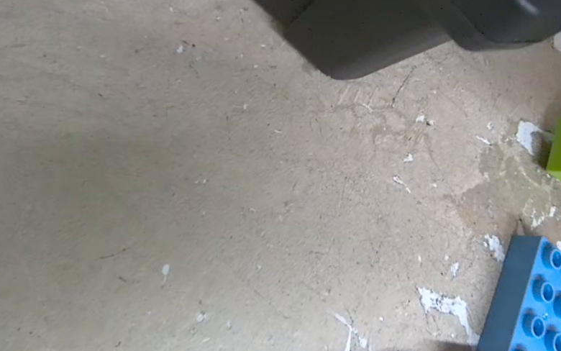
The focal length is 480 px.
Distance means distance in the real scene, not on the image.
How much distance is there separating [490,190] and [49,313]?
19.5 cm

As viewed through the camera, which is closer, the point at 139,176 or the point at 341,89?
the point at 139,176

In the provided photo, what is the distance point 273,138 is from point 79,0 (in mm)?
83

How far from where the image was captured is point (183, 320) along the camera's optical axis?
18.1 cm

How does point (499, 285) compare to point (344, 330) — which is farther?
point (499, 285)

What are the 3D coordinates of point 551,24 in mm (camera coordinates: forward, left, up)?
(109, -67, 35)

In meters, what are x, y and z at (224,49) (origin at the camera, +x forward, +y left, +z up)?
(0.195, 0.021, 0.047)

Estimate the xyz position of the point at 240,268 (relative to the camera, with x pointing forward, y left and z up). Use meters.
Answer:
(0.190, 0.014, -0.032)

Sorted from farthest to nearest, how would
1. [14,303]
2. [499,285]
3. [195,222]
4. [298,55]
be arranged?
1. [499,285]
2. [298,55]
3. [195,222]
4. [14,303]

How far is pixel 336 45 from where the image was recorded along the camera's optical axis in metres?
0.177

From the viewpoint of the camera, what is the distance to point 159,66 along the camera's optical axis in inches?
7.31

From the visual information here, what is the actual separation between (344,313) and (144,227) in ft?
0.279

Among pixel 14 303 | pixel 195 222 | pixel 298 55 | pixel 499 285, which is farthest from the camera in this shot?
pixel 499 285

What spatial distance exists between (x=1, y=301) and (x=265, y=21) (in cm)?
12.8

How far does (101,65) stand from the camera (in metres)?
0.179

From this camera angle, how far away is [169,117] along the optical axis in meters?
0.185

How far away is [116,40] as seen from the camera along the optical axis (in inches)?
7.15

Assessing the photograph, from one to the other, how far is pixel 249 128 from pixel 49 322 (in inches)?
3.49

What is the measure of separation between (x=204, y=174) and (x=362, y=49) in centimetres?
7.3

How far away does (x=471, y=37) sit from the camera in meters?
0.116

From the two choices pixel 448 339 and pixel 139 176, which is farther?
pixel 448 339

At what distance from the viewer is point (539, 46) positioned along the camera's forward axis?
26.2 centimetres

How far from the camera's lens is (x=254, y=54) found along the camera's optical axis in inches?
7.84
